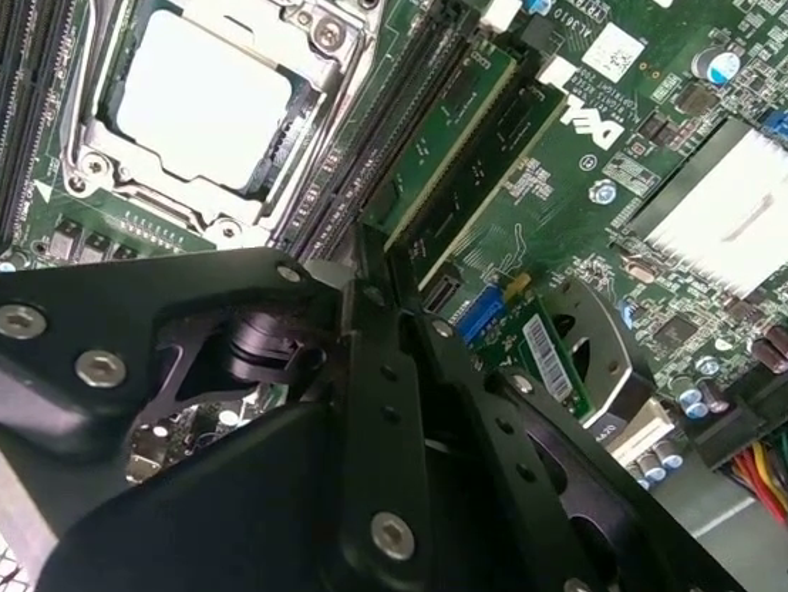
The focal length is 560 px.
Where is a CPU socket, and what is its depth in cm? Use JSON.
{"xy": [214, 94], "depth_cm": 16.1}
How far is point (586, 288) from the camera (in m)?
0.16
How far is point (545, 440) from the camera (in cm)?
10.8
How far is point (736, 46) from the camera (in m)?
0.15
